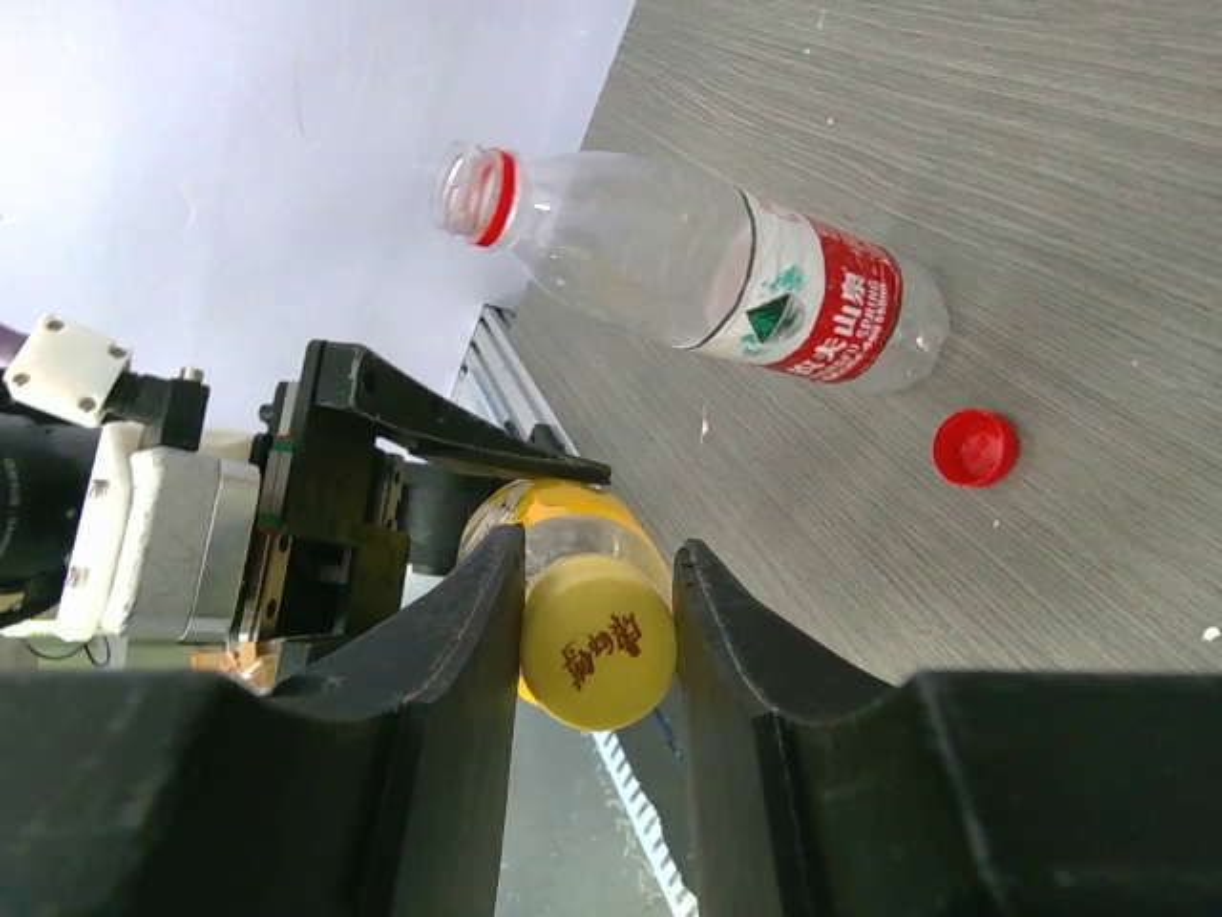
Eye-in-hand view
1. Say someone nudges the red cap seen at (978, 440) straight toward the middle of the picture. Would it slide right or left?
left
2. Does moving the yellow cap seen at (596, 625) a short way to the right in the image take it farther from the red cap seen at (978, 440)?
no
3. If someone pokes the left side of the red label seen at (863, 285) from the camera's perspective, does it slide farther or closer with respect to the yellow cap seen at (596, 625)?
farther
4. Suppose the picture is drawn on a screen starting at its bottom row. Which shows up first, the red label seen at (863, 285) or the red cap seen at (978, 440)?
the red cap
5. If you pull the red label seen at (863, 285) toward the centre of the photo, on which side of it are you, right or left?
left
6. If the red cap seen at (978, 440) were put where the yellow cap seen at (596, 625) is and the yellow cap seen at (596, 625) where the red cap seen at (978, 440) is, would the yellow cap seen at (596, 625) be moving toward the camera?
no
